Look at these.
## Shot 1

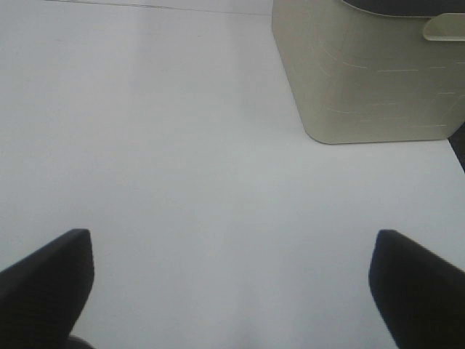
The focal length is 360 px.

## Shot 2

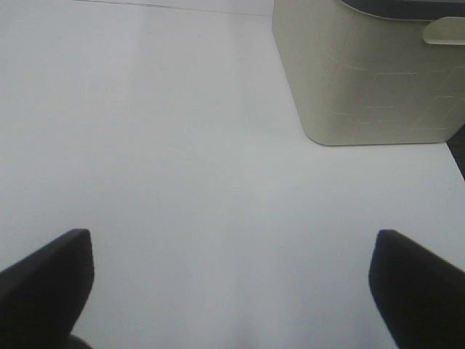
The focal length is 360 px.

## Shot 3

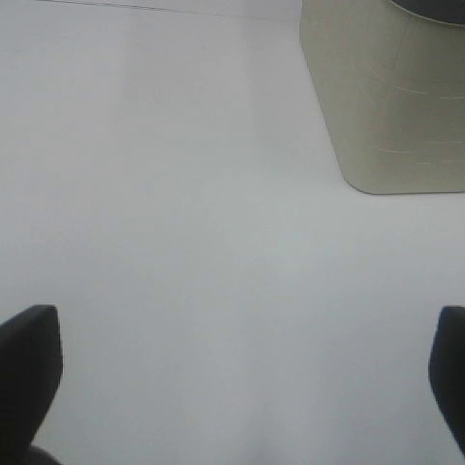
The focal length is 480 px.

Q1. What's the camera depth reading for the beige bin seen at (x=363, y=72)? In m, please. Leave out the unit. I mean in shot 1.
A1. 0.374

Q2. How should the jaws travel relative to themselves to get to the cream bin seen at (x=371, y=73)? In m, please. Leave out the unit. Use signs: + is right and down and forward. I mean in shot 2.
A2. 0.146, -0.024, 0.276

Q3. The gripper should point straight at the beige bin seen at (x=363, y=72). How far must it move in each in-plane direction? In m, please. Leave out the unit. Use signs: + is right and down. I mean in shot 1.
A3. 0.139, -0.024

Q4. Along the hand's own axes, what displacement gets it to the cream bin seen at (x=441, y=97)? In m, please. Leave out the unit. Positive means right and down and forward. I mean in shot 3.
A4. 0.154, -0.024, 0.276

